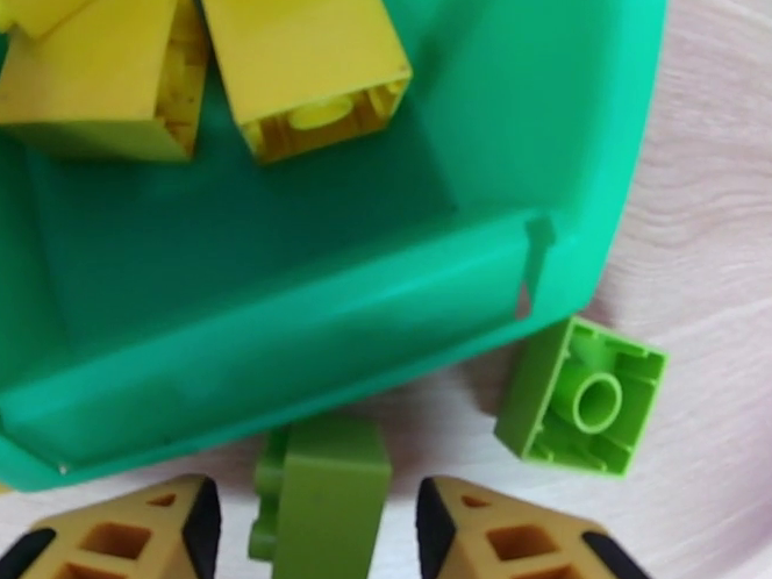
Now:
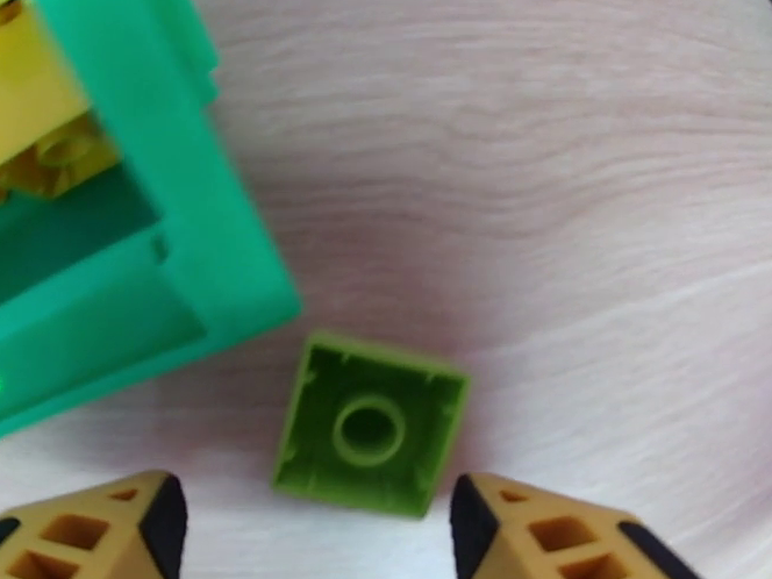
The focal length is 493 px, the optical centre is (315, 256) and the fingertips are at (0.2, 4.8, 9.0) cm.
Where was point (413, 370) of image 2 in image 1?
[634, 347]
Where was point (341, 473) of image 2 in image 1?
[564, 442]
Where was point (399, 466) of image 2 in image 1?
[609, 434]
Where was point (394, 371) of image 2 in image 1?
[620, 348]
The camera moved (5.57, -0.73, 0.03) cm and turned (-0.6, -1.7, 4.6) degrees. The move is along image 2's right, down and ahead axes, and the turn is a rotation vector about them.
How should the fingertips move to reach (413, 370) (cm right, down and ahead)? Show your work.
In image 1: (634, 347)
Lens distortion: too large to triangulate
Depth: about 9.1 cm
Right of the camera = (x - centre x) * depth / focal length = (413 - 315) * 9.1 / 493 = 1.8 cm
Down from the camera = (y - centre y) * depth / focal length = (370 - 256) * 9.1 / 493 = 2.1 cm
From the fingertips = (right, down, depth) - fingertips = (1.8, 2.1, 9.1) - (0.2, 4.8, 9.0) = (1.6, -2.7, 0.1) cm
If I closed now, would that point be between the fingertips? no
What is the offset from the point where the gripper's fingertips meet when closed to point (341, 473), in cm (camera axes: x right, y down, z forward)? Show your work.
In image 1: (564, 442)
Lens distortion: too large to triangulate
Depth: about 9.1 cm
Right of the camera: about 0.5 cm
Down from the camera: about 4.3 cm
From the fingertips = (right, down, depth) - fingertips = (0.5, 4.3, 9.1) - (0.2, 4.8, 9.0) = (0.3, -0.5, 0.1) cm
If I closed now, would that point be between the fingertips? yes
